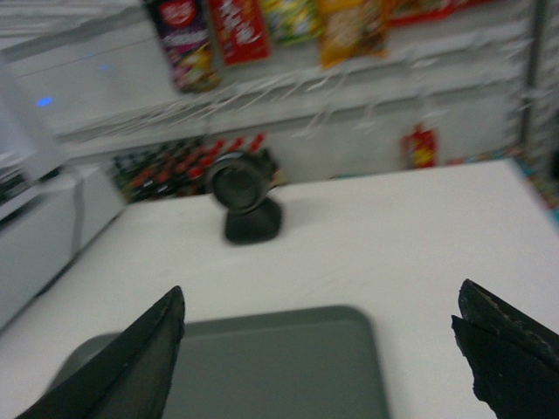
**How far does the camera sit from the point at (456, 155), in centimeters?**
106.4 centimeters, roughly.

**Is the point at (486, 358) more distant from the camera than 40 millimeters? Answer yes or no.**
Yes.

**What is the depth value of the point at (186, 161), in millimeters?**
1119 millimeters, roughly.

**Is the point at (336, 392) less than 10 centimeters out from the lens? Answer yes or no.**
No.

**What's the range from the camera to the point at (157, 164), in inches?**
43.6 inches, roughly.

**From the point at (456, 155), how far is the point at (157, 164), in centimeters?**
My estimate is 93.0 centimeters.

